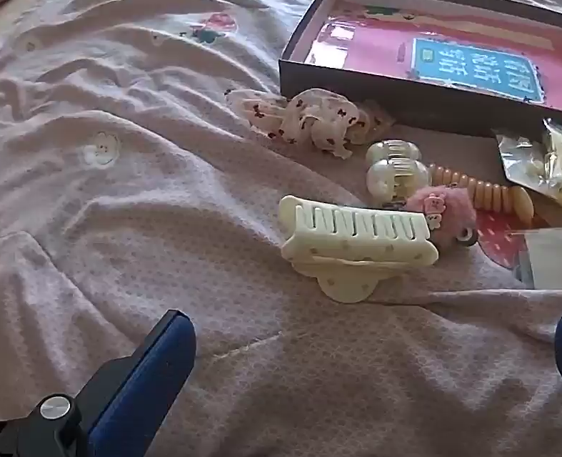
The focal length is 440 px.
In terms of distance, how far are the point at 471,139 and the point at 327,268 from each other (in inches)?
6.61

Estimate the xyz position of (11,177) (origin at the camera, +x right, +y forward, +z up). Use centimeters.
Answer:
(-20.1, 27.8, 3.2)

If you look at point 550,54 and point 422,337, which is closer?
point 422,337

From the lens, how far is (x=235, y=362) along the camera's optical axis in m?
0.194

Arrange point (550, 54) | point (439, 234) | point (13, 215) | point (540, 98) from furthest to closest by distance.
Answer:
point (550, 54), point (540, 98), point (13, 215), point (439, 234)

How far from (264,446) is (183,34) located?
375 mm

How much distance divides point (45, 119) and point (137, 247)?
0.173m

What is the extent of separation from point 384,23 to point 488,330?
0.348 meters

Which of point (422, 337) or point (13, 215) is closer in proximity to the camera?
point (422, 337)

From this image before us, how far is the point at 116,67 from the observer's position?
1.228ft

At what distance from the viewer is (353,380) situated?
0.613 ft

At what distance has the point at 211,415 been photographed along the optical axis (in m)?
0.186

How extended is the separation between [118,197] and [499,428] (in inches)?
9.48

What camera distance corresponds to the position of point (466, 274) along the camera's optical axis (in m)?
0.217

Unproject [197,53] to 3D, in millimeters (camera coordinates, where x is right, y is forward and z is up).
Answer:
(-80, 370, 153)

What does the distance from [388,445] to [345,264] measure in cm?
8.6

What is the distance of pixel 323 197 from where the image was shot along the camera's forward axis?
0.252 meters

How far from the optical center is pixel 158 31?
40.5cm

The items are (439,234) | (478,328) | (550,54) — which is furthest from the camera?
(550,54)

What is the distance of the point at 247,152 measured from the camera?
0.273 metres

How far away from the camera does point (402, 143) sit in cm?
25.7

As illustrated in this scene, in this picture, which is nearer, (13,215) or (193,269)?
(193,269)

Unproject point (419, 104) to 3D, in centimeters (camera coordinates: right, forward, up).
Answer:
(9.6, 29.0, 8.7)
